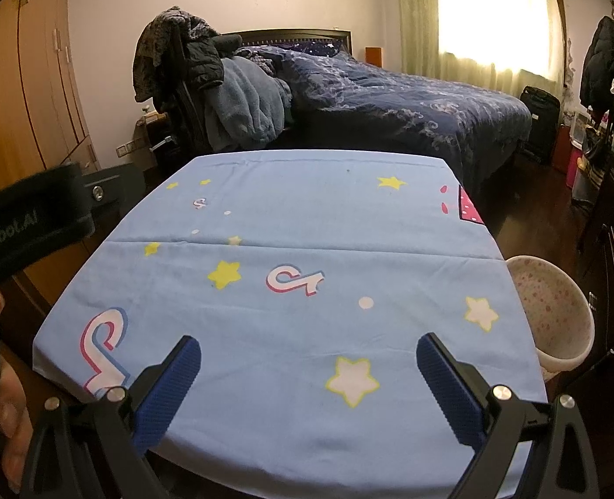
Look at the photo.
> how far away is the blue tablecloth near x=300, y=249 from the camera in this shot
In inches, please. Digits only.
11.5
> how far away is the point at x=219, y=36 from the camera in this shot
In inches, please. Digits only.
28.1
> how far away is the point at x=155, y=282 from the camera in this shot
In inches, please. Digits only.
10.6
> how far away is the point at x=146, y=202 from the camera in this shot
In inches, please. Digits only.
17.2
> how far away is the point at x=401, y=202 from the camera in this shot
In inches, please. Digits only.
14.0
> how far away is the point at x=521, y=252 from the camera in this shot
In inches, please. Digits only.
37.6
